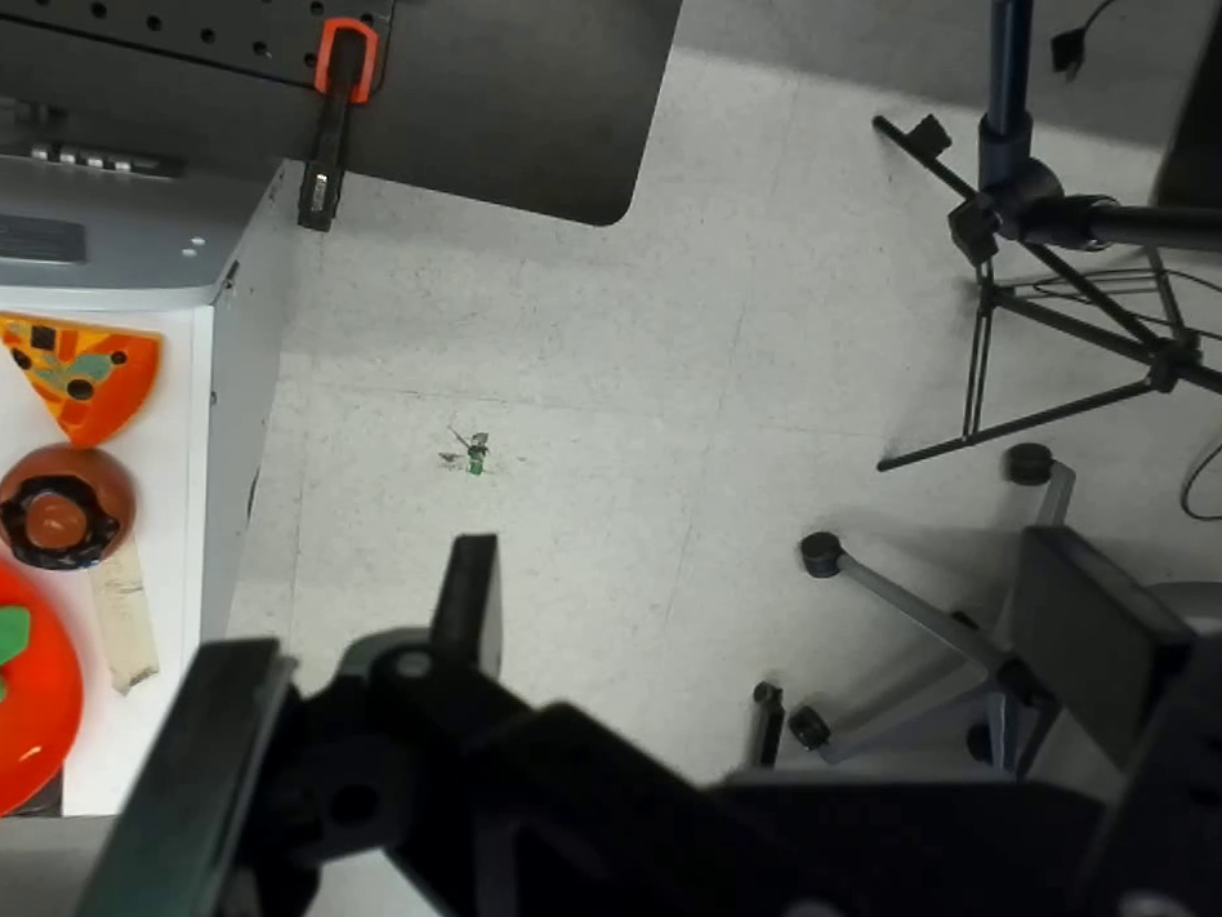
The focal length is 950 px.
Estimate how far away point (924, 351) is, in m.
1.41
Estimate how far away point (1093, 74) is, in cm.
128.8
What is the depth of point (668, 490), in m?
1.42
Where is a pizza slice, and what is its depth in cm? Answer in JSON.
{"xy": [84, 363], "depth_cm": 41.7}
